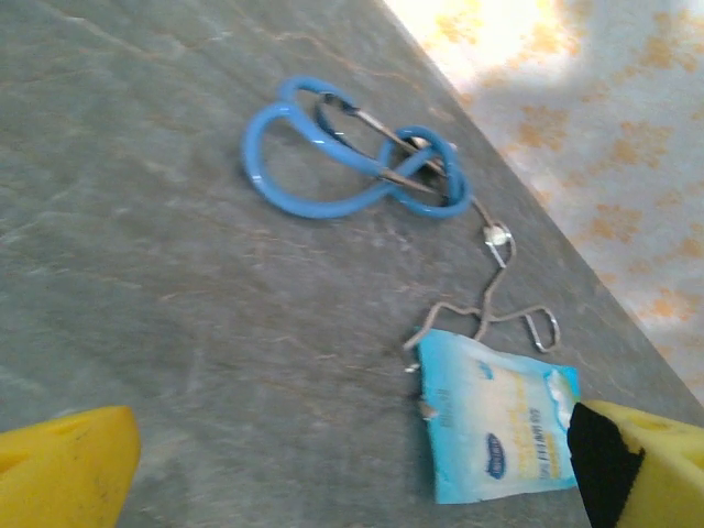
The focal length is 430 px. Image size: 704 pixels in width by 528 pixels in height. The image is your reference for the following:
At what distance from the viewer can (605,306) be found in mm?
476

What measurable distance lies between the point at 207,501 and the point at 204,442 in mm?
20

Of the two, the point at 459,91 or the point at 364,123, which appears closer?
the point at 364,123

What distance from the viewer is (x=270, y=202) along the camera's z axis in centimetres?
22.8

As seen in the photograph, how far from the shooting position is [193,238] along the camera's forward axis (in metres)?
0.192

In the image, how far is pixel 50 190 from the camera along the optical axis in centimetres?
16.3

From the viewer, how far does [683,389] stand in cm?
54.0

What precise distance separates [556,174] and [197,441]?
1.500 ft

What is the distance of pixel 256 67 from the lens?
26.1 centimetres

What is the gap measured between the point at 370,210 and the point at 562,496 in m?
0.236

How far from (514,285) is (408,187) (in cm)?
15.1

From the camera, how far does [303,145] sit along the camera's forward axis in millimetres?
259

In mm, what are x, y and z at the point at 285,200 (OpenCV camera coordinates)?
(-32, -33, 225)

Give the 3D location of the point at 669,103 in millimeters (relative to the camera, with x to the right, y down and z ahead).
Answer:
(299, -149, 397)

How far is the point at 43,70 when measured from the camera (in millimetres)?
178

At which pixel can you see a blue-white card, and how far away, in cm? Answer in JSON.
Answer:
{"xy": [501, 424], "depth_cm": 25.5}

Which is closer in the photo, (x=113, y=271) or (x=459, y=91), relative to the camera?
(x=113, y=271)

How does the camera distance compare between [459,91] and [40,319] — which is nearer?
[40,319]
